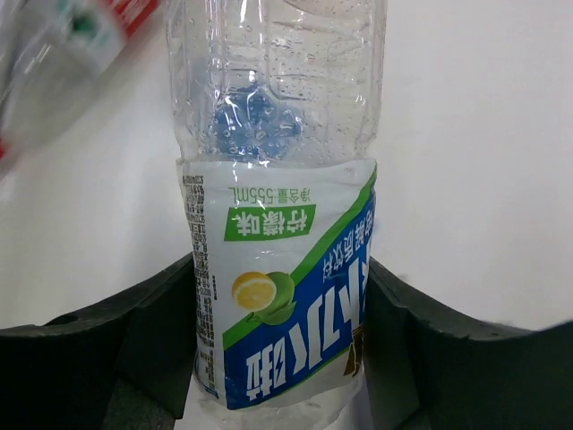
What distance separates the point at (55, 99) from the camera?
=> About 281 millimetres from the camera.
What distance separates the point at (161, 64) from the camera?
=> About 308 millimetres from the camera.
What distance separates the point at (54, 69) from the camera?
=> About 282 millimetres from the camera.
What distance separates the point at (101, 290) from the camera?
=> About 287 millimetres from the camera.
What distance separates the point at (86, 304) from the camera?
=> About 283 millimetres from the camera.
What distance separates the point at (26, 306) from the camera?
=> About 270 millimetres from the camera.
